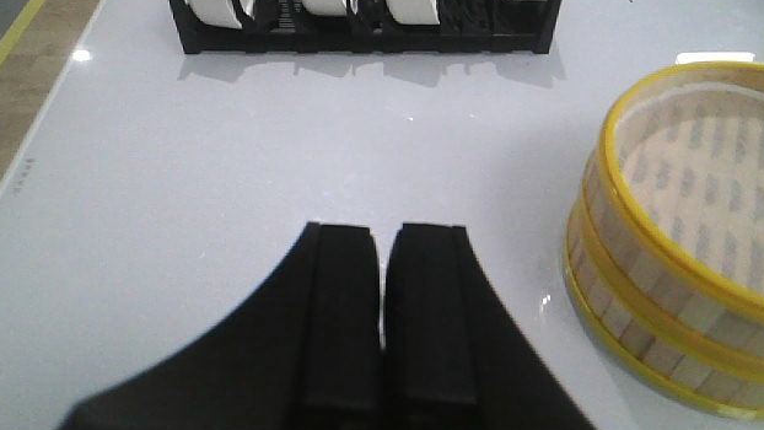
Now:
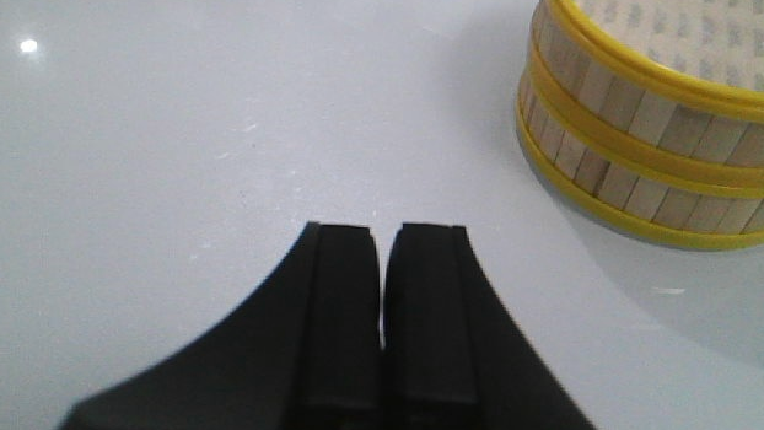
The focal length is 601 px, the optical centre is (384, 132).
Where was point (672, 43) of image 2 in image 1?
[724, 219]
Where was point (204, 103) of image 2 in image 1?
[263, 224]
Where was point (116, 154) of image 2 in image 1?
[181, 277]
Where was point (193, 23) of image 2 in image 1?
[254, 133]
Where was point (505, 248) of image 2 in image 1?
hidden
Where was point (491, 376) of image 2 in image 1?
on the gripper
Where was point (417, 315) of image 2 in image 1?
on the gripper
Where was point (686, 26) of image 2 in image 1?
[737, 197]
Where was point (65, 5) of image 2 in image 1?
[136, 108]
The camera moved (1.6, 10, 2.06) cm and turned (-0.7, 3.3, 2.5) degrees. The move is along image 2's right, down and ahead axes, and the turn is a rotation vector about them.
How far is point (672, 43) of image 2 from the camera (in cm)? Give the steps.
In image 1: (724, 219)
Lens distortion: small
Without the rotation = (724, 219) rotated by (0.7, -3.3, -2.5) degrees = (682, 195)
Disparity in y = 195 − 43 = 152 px
Pixels from centre = 195 − 132 = 63 px
Depth = (focal length × move down − pixels from centre × move ahead) ÷ disparity = (601 × 10 − 63 × 2.06) ÷ 152 = (6010 − 129.78) ÷ 152 = 5880.22 ÷ 152 = 38.7 cm
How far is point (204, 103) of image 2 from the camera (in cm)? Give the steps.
In image 1: (263, 224)
Lens distortion: small
Without the rotation = (263, 224) rotated by (0.7, -3.3, -2.5) degrees = (231, 224)
Disparity in y = 224 − 103 = 121 px
Pixels from centre = 224 − 132 = 92 px
Depth = (focal length × move down − pixels from centre × move ahead) ÷ disparity = (601 × 10 − 92 × 2.06) ÷ 121 = (6010 − 189.52) ÷ 121 = 5820.48 ÷ 121 = 48.1 cm
